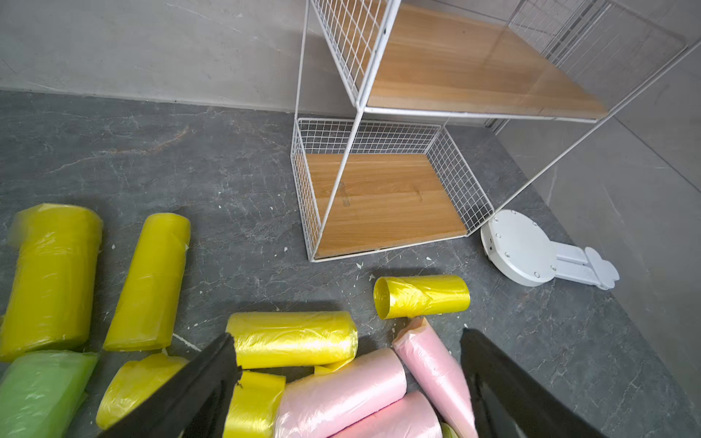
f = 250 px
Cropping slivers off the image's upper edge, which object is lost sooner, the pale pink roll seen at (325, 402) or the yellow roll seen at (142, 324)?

the yellow roll

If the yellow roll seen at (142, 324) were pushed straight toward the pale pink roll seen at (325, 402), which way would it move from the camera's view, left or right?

right

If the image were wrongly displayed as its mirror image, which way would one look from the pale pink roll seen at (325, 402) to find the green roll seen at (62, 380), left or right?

right

